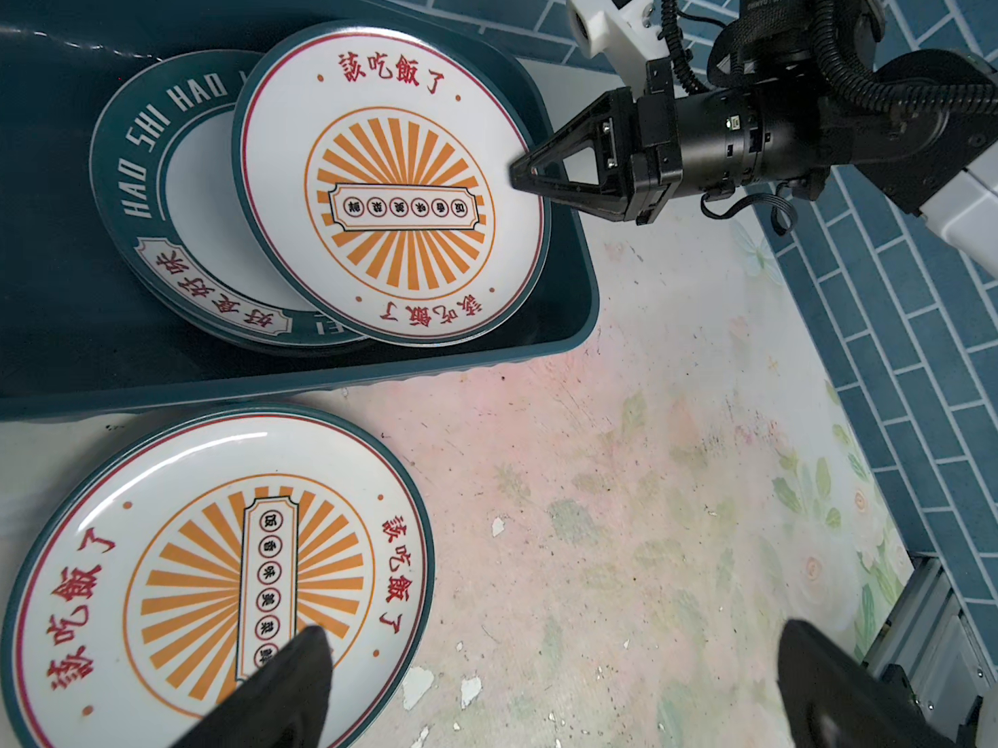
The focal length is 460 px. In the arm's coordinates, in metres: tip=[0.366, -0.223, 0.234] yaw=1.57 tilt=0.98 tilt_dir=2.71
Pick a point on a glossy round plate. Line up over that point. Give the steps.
Glossy round plate: at (377, 138)
Spot straight below the gripper: (349, 605)
Gap right in the image ≈ -0.034 m (measured parallel to the ground, though from here the point appears right of the landing spot)
Gap up in the image ≈ 0.262 m
Image right, in the arm's axes = (cos(yaw), sin(yaw)) = (cos(1.57), sin(1.57)) = (0.001, 1.000)
Image up, in the arm's axes = (-sin(yaw), cos(yaw)) = (-1.000, 0.001)
Move = gap right × image right + gap up × image up = -0.034 × (0.001, 1.000) + 0.262 × (-1.000, 0.001) = (-0.262, -0.034) m
Target = tip + move = (0.366, -0.223) + (-0.262, -0.034) = (0.104, -0.257) m
Length of the move = √((-0.262)² + (-0.034)²) = 0.264 m
Lined up before the move (within 0.02 m)? 0.264 ≥ 0.02, so no
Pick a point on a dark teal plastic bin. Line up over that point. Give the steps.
Dark teal plastic bin: at (47, 16)
Spot straight below the gripper: (349, 605)
Gap right in the image ≈ -0.203 m
Gap up in the image ≈ 0.284 m
Image right, in the arm's axes = (cos(yaw), sin(yaw)) = (cos(1.57), sin(1.57)) = (0.001, 1.000)
Image up, in the arm's axes = (-sin(yaw), cos(yaw)) = (-1.000, 0.001)
Move = gap right × image right + gap up × image up = -0.203 × (0.001, 1.000) + 0.284 × (-1.000, 0.001) = (-0.284, -0.203) m
Target = tip + move = (0.366, -0.223) + (-0.284, -0.203) = (0.082, -0.426) m
Length of the move = √((-0.284)² + (-0.203)²) = 0.349 m
Lined up before the move (within 0.02 m)? 0.349 ≥ 0.02, so no
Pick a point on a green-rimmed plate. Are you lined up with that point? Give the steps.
Green-rimmed plate: at (159, 144)
Spot straight below the gripper: (349, 605)
Gap right in the image ≈ -0.138 m
Gap up in the image ≈ 0.221 m
Image right, in the arm's axes = (cos(yaw), sin(yaw)) = (cos(1.57), sin(1.57)) = (0.001, 1.000)
Image up, in the arm's axes = (-sin(yaw), cos(yaw)) = (-1.000, 0.001)
Move = gap right × image right + gap up × image up = -0.138 × (0.001, 1.000) + 0.221 × (-1.000, 0.001) = (-0.221, -0.138) m
Target = tip + move = (0.366, -0.223) + (-0.221, -0.138) = (0.145, -0.361) m
Length of the move = √((-0.221)² + (-0.138)²) = 0.261 m
Lined up (within 0.02 m)? 0.261 ≥ 0.02, so no
